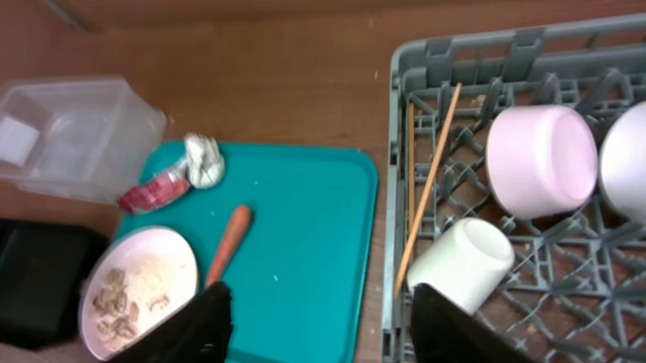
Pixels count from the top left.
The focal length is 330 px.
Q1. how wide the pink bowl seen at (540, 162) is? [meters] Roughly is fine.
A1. 0.11 m, roughly.

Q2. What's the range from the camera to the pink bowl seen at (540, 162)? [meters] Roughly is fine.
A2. Looks like 0.29 m.

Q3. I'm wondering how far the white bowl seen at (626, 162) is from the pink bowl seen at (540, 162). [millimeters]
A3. ~74 mm

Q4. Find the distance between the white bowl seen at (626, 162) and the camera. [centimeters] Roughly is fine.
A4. Close to 29 cm.

